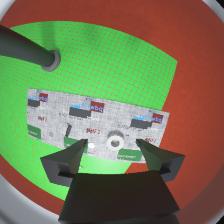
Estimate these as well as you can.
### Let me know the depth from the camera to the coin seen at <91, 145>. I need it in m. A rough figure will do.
0.36 m

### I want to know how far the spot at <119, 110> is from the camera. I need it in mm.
336 mm

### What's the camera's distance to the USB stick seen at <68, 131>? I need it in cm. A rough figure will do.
34 cm

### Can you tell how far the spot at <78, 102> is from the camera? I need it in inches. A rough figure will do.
13 in

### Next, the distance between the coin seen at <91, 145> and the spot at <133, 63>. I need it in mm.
339 mm

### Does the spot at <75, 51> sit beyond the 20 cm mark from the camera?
yes

